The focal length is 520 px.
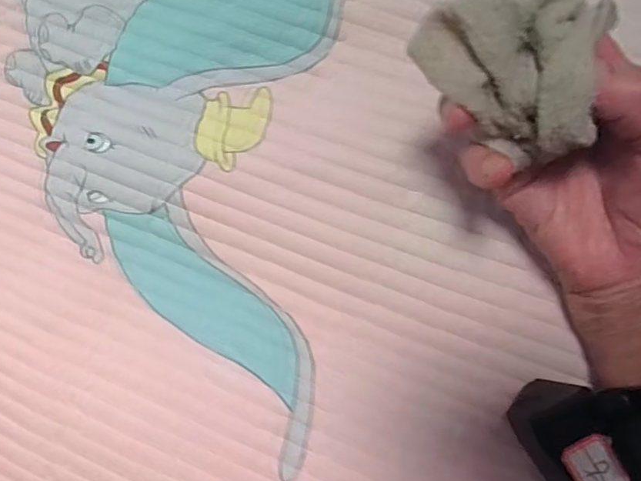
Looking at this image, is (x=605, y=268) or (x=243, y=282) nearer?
(x=605, y=268)

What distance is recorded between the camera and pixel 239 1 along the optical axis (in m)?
0.284

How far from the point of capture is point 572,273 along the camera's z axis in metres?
0.232

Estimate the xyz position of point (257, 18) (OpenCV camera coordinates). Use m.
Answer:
(-0.035, -0.123, 0.284)

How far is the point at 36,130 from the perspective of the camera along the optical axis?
30.3 centimetres

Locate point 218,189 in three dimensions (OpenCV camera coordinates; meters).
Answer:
(-0.057, -0.028, 0.286)

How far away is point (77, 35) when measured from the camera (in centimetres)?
29.6

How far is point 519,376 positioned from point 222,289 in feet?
0.528

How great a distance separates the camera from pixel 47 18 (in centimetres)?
29.7

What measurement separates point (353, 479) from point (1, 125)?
11.32 inches

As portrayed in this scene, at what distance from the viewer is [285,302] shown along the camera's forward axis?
0.930ft

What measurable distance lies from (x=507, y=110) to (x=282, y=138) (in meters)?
0.127

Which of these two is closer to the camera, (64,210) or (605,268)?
(605,268)

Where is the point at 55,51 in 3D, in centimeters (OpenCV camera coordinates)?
(-15.7, -11.2, 29.8)

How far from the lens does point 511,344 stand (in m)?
0.270

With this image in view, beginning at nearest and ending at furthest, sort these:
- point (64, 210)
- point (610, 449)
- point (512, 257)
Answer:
point (610, 449) → point (512, 257) → point (64, 210)

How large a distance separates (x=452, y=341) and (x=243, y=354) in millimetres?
111

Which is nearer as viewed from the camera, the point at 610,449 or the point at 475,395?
the point at 610,449

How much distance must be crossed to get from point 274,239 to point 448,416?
129 mm

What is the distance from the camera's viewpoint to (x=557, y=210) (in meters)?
0.230

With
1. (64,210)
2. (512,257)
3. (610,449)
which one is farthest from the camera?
(64,210)

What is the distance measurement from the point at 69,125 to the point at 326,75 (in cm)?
15.4

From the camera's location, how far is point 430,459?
271mm
